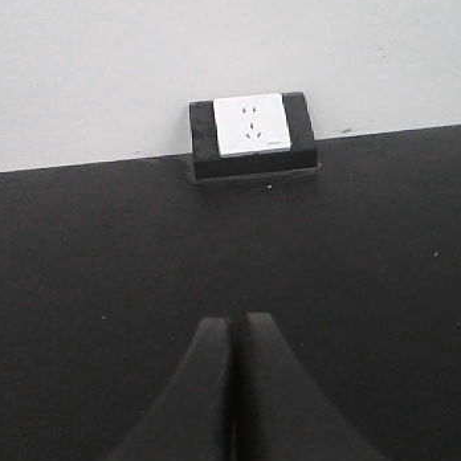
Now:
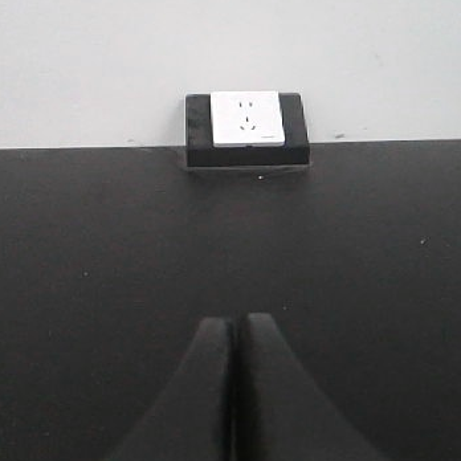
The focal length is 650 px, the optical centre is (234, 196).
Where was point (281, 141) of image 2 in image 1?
[287, 146]
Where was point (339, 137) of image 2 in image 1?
[347, 131]
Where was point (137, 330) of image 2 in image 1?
[160, 375]
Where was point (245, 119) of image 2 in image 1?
[250, 126]
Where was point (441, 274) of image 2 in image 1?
[457, 289]
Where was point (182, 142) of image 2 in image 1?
[189, 150]
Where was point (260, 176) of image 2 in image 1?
[269, 185]
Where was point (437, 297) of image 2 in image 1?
[454, 316]
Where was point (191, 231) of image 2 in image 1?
[205, 254]
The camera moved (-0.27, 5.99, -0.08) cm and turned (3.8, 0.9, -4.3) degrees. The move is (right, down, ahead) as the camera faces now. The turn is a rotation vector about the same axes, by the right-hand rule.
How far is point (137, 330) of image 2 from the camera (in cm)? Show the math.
In image 1: (160, 375)
Lens distortion: small
Corrected for the turn = (160, 375) rotated by (-3.8, -0.9, 4.3) degrees = (133, 416)
Shift in y = 416 − 330 = 86 px
Pixels from centre = 416 − 196 = 220 px
Depth = (focal length × move down − pixels from centre × move ahead) ÷ shift = (650 × 5.99 − 220 × (-0.08)) ÷ 86 = (3893.5 − (-17.6)) ÷ 86 = 3911.1 ÷ 86 = 45.5 cm
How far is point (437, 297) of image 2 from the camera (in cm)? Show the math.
In image 1: (454, 316)
Lens distortion: small
Corrected for the turn = (454, 316) rotated by (-3.8, -0.9, 4.3) degrees = (435, 376)
Shift in y = 376 − 297 = 79 px
Pixels from centre = 376 − 196 = 180 px
Depth = (focal length × move down − pixels from centre × move ahead) ÷ shift = (650 × 5.99 − 180 × (-0.08)) ÷ 79 = (3893.5 − (-14.4)) ÷ 79 = 3907.9 ÷ 79 = 49.5 cm
